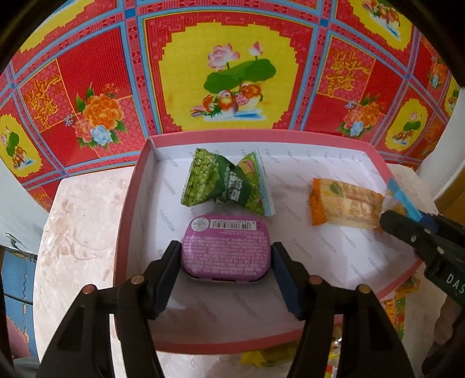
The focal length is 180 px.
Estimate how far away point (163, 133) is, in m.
0.158
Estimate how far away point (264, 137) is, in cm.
17.4
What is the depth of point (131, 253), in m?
0.109
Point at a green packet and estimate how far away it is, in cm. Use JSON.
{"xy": [215, 179], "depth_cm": 13.1}
